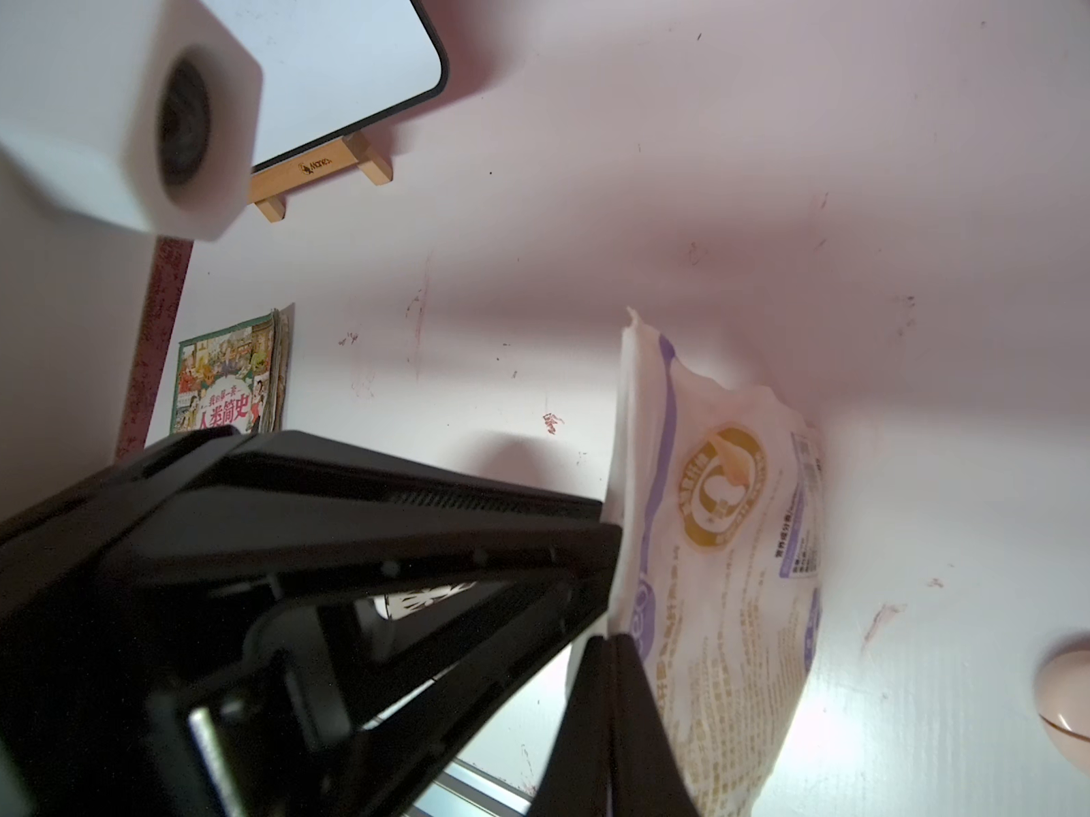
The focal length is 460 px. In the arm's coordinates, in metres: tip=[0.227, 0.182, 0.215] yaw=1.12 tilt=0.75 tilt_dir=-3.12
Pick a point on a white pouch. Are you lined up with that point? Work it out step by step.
White pouch: at (714, 486)
Where the gripper would land if lowered straight down: (639, 634)
Offset right in the image ≈ 0.017 m
Offset up in the image ≈ 0.035 m
Image right, in the arm's axes = (cos(yaw), sin(yaw)) = (cos(1.12), sin(1.12)) = (0.436, 0.900)
Image up, in the arm's axes = (-sin(yaw), cos(yaw)) = (-0.900, 0.436)
Move = offset right × image right + offset up × image up = 0.017 × (0.436, 0.900) + 0.035 × (-0.900, 0.436) = (-0.024, 0.031) m
Target = tip + move = (0.227, 0.182) + (-0.024, 0.031) = (0.203, 0.213) m
Length of the move = √((-0.024)² + 0.031²) = 0.039 m
Lined up (within 0.02 m)? 0.039 ≥ 0.02, so no
